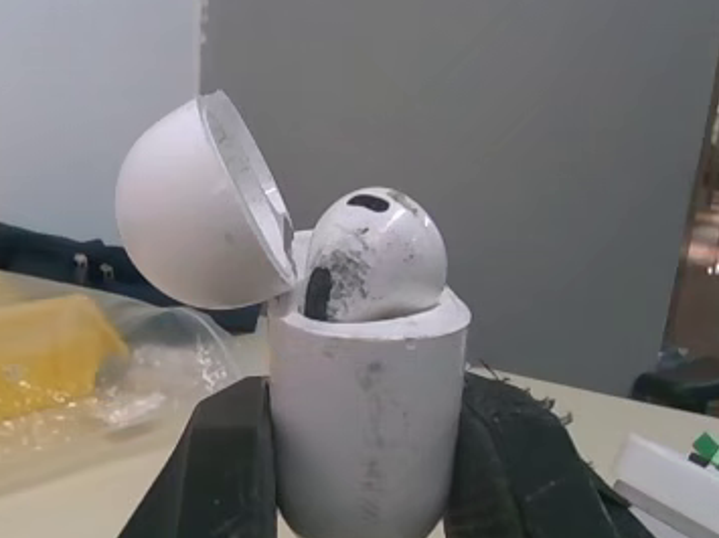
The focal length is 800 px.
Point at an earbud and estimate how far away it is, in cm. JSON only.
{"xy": [377, 251], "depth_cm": 7.7}
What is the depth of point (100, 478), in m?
0.475
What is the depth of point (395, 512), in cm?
8.0
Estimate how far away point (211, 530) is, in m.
0.067
